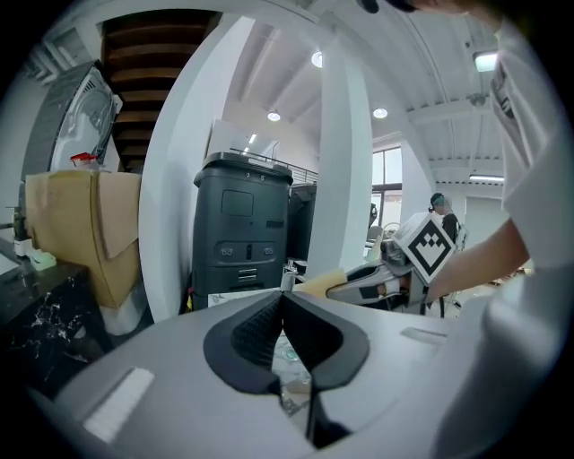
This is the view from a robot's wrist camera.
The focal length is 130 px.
The white pillar @ <345, 178> is at a depth of 586 millimetres.
Between point <186, 306> and the white pillar @ <345, 178>, the distance is 1302 millimetres.
Point <385, 125> sits deeper in the scene than point <369, 265>, by 3440 millimetres.
